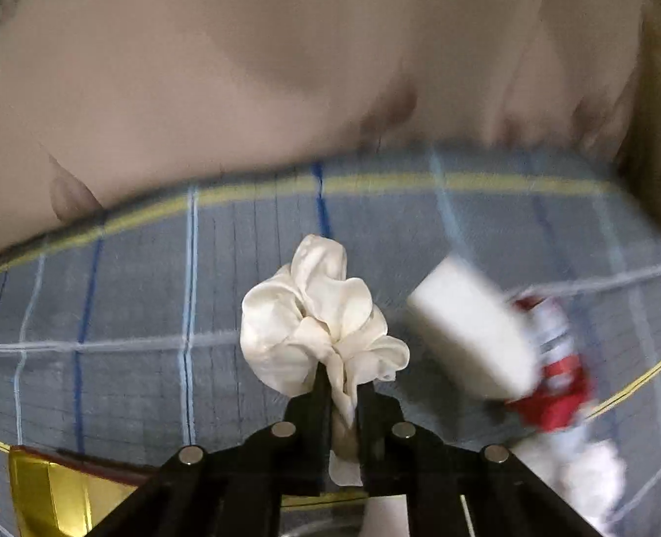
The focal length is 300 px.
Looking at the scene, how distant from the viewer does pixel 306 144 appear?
0.213m

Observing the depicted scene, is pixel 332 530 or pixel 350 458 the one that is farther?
pixel 332 530

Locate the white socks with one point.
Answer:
(593,478)

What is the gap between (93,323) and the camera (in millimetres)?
178

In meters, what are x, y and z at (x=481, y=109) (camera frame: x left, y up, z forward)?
(-0.128, 0.140, 0.211)

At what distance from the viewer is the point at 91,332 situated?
0.573 feet

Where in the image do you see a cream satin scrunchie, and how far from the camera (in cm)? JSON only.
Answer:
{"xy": [317, 324], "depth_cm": 11.1}

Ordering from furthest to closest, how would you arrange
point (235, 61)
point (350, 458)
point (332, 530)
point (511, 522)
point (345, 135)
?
point (345, 135) → point (235, 61) → point (332, 530) → point (350, 458) → point (511, 522)

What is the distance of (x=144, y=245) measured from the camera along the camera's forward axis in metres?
0.206

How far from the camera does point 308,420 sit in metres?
0.080

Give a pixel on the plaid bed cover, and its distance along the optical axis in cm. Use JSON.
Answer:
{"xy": [127, 304], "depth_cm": 18.6}

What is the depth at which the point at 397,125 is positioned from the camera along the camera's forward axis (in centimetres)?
22.5

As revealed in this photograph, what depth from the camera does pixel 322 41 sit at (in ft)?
0.471

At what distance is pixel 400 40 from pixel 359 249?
14.5cm

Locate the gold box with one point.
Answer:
(53, 495)

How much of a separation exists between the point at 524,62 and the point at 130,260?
14.06 inches

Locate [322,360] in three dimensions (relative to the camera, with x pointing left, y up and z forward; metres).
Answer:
(0.003, -0.033, 0.105)

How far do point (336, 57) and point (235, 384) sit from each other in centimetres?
20.9

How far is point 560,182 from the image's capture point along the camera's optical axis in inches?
9.29

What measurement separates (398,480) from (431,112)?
24.8cm
